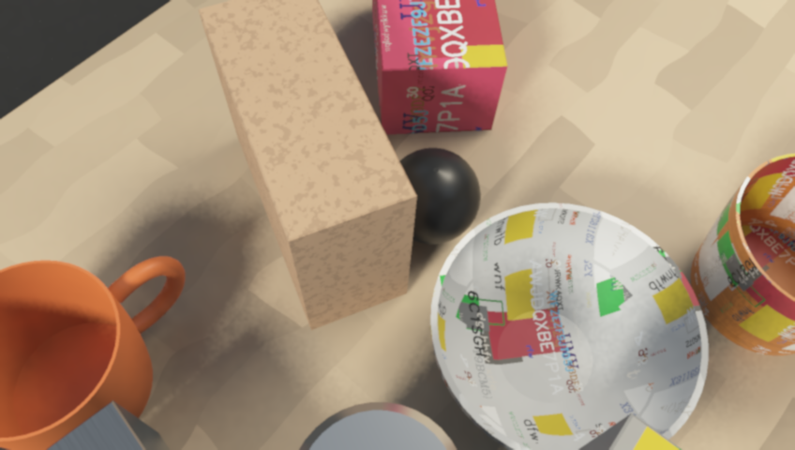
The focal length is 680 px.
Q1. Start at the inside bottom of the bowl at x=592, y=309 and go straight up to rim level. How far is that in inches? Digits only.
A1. 2.1

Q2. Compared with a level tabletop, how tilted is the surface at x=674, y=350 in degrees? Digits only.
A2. 64

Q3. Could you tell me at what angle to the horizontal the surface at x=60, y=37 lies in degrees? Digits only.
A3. 90

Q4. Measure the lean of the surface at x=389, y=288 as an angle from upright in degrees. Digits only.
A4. 0

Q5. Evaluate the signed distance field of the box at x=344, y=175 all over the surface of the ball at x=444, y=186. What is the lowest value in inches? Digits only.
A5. 0.2

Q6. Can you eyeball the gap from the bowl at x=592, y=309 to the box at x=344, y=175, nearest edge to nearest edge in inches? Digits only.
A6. 0.7

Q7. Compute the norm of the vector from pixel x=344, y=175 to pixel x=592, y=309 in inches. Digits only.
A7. 6.9

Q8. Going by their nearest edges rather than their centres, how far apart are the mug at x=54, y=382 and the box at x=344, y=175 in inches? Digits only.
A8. 2.1

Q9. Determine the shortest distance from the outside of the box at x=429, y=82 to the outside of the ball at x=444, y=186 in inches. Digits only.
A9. 1.5

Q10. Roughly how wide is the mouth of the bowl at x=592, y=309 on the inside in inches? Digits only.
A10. 5.2

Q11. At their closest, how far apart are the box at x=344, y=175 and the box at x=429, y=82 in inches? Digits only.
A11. 1.2

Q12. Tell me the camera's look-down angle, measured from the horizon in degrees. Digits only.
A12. 62

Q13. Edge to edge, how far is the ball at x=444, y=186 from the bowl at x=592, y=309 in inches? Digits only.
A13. 0.6

